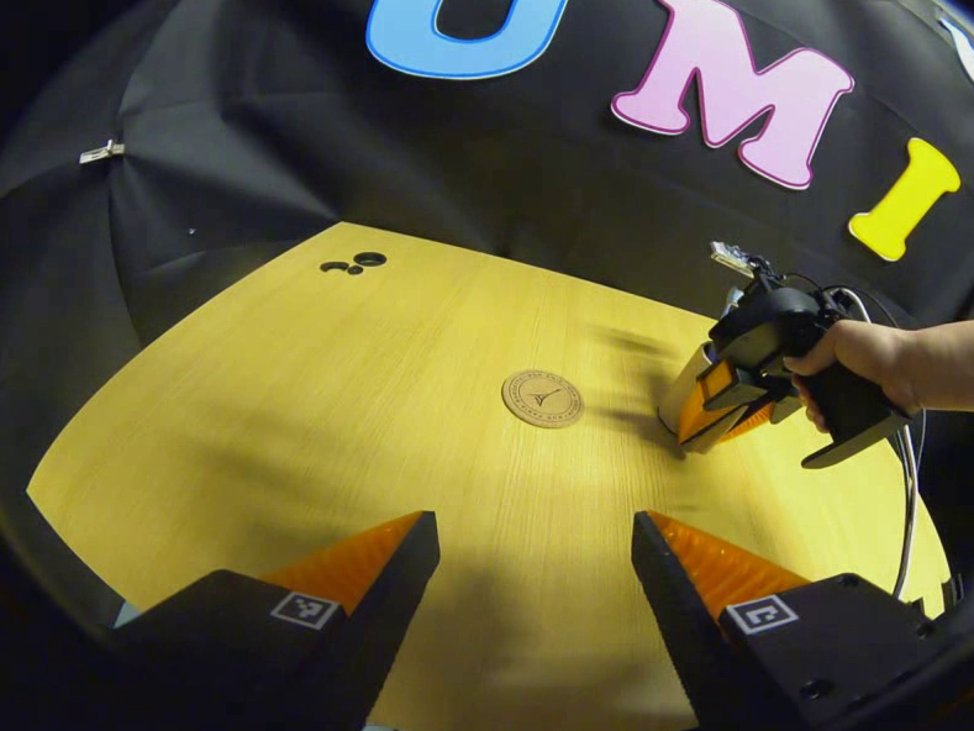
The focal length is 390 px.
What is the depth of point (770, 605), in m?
0.066
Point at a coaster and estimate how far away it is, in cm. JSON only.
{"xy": [543, 398], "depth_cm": 41.7}
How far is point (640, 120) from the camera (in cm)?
46.8
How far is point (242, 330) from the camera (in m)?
0.360
